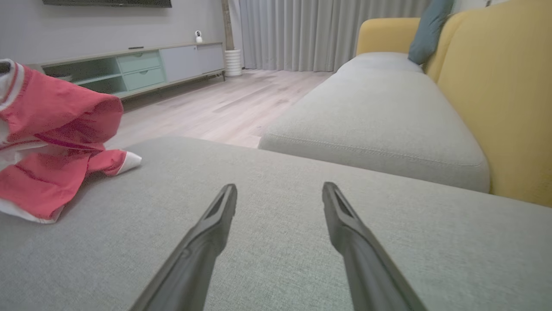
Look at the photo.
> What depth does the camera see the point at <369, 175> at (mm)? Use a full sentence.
The range from the camera to the point at <369, 175> is 337 mm.
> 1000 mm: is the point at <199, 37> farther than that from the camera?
Yes.
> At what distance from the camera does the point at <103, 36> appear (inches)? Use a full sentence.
The range from the camera to the point at <103, 36> is 76.1 in.
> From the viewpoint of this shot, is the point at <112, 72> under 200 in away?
Yes.
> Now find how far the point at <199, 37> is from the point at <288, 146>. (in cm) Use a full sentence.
A straight line from the point at <288, 146> to the point at <199, 37> would be 306.2 cm long.
